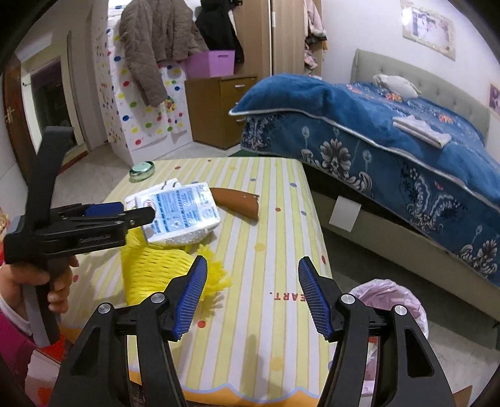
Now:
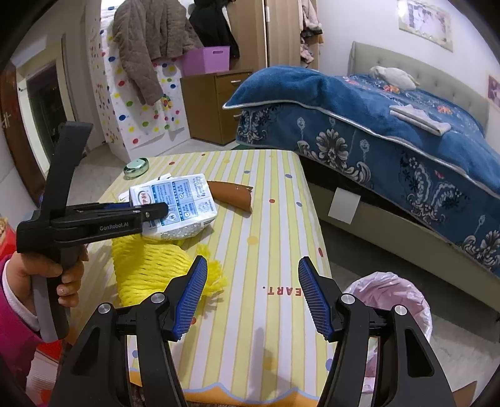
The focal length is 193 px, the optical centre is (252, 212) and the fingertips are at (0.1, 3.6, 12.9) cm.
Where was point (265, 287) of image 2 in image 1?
[272, 293]
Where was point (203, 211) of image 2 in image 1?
[206, 218]
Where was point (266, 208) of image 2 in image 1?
[272, 217]
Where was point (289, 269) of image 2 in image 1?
[294, 275]
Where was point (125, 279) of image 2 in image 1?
[131, 281]
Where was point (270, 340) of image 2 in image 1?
[277, 343]
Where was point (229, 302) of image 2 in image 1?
[237, 307]
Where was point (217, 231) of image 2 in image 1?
[225, 238]
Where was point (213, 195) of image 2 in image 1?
[219, 202]
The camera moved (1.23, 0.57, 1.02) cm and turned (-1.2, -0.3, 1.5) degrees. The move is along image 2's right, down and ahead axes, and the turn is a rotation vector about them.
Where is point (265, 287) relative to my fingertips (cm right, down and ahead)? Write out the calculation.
Match in image 1: (272, 293)
Lens distortion: small
Corrected for the turn = (272, 293) rotated by (1.2, 0.3, -1.5) degrees = (275, 288)
Shift in x = 275 - 265 = 10 px
Pixels from centre = 275 - 252 = 23 px
Depth = (focal length * move right - pixels from centre * move ahead) / shift = (193 * 1.23 - 23 * 1.02) / 10 = (237.39 - 23.46) / 10 = 213.93 / 10 = 21.4 cm
Right of the camera ~ 1.5 cm
Down from the camera ~ 8.7 cm
Offset = (right, down, depth) - fingertips = (1.5, 8.7, 21.4) - (0.1, 3.6, 12.9) = (1.4, 5.1, 8.5) cm
Between the fingers? no
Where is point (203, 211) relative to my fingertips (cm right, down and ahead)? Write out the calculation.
Match in image 1: (206, 218)
Lens distortion: too large to triangulate
Estimated depth ~ 24.4 cm
Right of the camera ~ -6.4 cm
Down from the camera ~ -0.2 cm
Offset = (right, down, depth) - fingertips = (-6.4, -0.2, 24.4) - (0.1, 3.6, 12.9) = (-6.5, -3.8, 11.5) cm
Between the fingers? no
